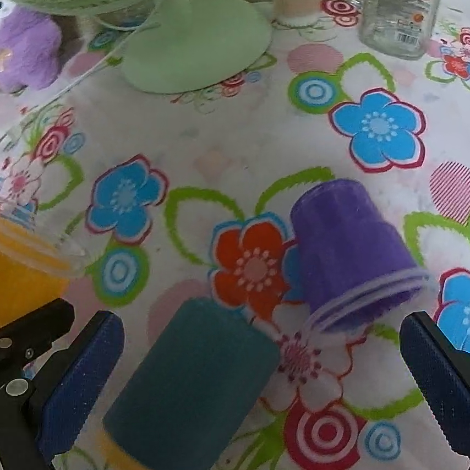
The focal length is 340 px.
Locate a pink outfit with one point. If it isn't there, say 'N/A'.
N/A
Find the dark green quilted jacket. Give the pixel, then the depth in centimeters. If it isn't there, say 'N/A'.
N/A
At which pixel can you see a purple plush toy, and how far away, in centimeters? If it isn't there, say 'N/A'.
[16, 34], 29.2 centimetres
